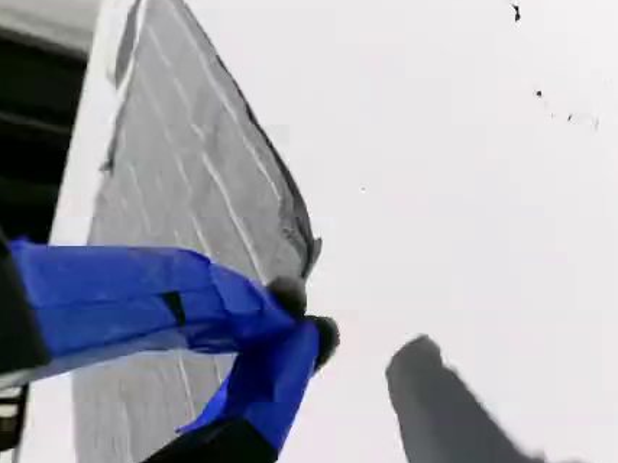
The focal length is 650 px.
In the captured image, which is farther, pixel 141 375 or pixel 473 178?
pixel 141 375

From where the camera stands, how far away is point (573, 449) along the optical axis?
0.361 feet

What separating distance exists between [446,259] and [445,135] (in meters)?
0.03

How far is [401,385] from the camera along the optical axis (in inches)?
6.11

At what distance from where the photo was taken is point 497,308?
132mm

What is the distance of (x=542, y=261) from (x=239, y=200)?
0.16 meters

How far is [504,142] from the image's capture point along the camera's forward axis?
13.7 cm

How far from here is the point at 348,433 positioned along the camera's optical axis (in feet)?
0.56

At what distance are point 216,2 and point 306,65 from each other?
4.75 inches

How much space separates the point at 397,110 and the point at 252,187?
89mm

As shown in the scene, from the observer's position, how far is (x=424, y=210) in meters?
0.16

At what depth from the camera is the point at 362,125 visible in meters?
0.19

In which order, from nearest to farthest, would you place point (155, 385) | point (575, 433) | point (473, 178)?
1. point (575, 433)
2. point (473, 178)
3. point (155, 385)

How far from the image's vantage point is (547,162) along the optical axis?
0.13 metres

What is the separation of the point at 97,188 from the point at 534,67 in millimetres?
497

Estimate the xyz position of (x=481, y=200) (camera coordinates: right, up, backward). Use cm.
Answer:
(3.8, 0.7, -14.1)

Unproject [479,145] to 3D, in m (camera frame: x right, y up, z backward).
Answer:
(0.038, 0.019, -0.144)

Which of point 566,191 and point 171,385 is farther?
point 171,385

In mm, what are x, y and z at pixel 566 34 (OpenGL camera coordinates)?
(50, 39, -127)

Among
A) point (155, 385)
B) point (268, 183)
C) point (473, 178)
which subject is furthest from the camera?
point (155, 385)

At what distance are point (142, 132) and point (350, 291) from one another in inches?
11.70

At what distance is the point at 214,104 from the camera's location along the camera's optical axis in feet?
1.01

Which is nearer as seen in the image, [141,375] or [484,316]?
[484,316]
